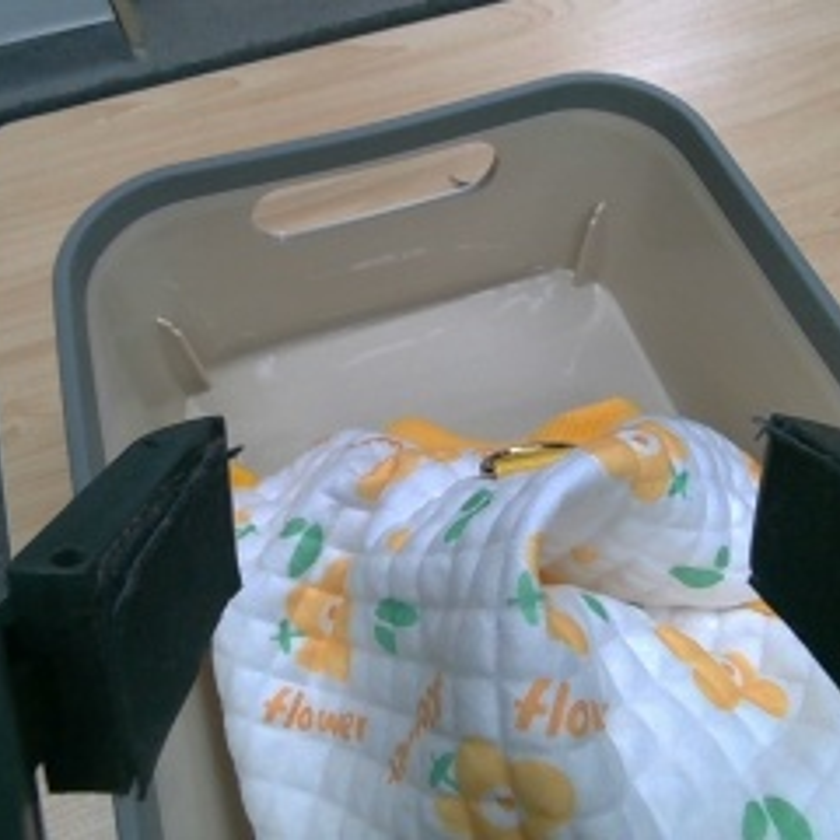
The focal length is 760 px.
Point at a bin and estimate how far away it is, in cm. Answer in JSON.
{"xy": [491, 260], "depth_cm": 29.3}
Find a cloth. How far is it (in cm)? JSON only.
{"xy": [512, 670], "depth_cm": 12.6}
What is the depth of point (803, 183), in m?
0.336
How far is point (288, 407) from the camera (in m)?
0.283
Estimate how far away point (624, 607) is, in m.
0.167
